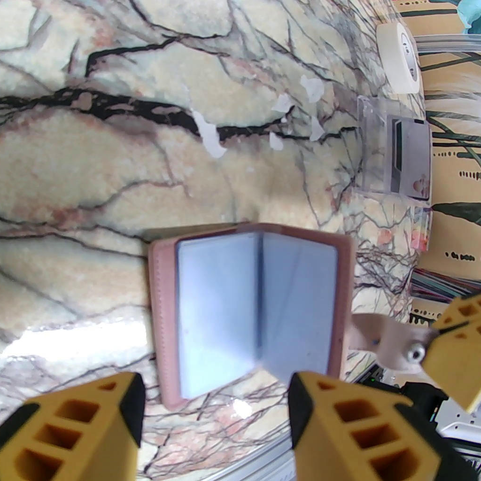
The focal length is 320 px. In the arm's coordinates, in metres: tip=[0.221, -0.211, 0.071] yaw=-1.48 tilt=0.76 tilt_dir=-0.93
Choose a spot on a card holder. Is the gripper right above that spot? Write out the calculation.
Card holder: at (221, 307)
Going straight down, the gripper lands at: (113, 315)
Gap right in the image ≈ 0.059 m
Gap up in the image ≈ -0.004 m
Image right, in the arm's axes = (cos(yaw), sin(yaw)) = (cos(-1.48), sin(-1.48)) = (0.091, -0.996)
Image up, in the arm's axes = (-sin(yaw), cos(yaw)) = (0.996, 0.091)
Move = gap right · image right + gap up · image up = 0.059 · (0.091, -0.996) + (-0.004) · (0.996, 0.091) = (0.001, -0.059) m
New position = tip + move = (0.221, -0.211) + (0.001, -0.059) = (0.222, -0.270) m
Distance to move = √(0.001² + (-0.059)²) = 0.059 m
Lined up (within 0.02 m)? 0.059 ≥ 0.02, so no
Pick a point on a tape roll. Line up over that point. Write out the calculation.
Tape roll: at (397, 58)
Going straight down, the gripper lands at: (113, 315)
Gap right in the image ≈ 0.360 m
Gap up in the image ≈ 0.261 m
Image right, in the arm's axes = (cos(yaw), sin(yaw)) = (cos(-1.48), sin(-1.48)) = (0.091, -0.996)
Image up, in the arm's axes = (-sin(yaw), cos(yaw)) = (0.996, 0.091)
Move = gap right · image right + gap up · image up = 0.360 · (0.091, -0.996) + 0.261 · (0.996, 0.091) = (0.293, -0.335) m
New position = tip + move = (0.221, -0.211) + (0.293, -0.335) = (0.514, -0.546) m
Distance to move = √(0.293² + (-0.335)²) = 0.445 m
Already lined up (within 0.02 m)? 0.445 ≥ 0.02, so no
